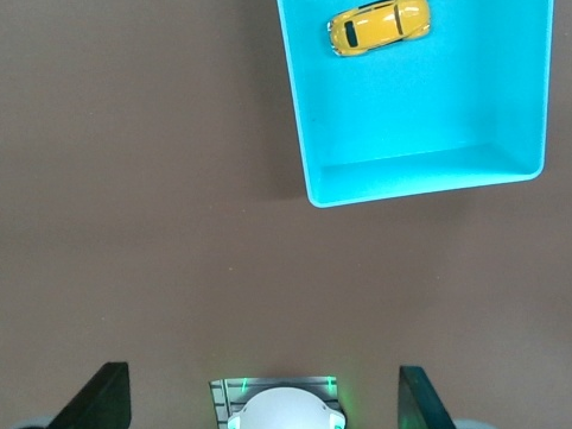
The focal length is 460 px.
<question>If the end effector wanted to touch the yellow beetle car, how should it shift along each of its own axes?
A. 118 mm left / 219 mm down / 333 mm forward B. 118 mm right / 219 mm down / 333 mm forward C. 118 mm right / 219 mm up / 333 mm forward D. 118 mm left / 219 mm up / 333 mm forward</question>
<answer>C. 118 mm right / 219 mm up / 333 mm forward</answer>
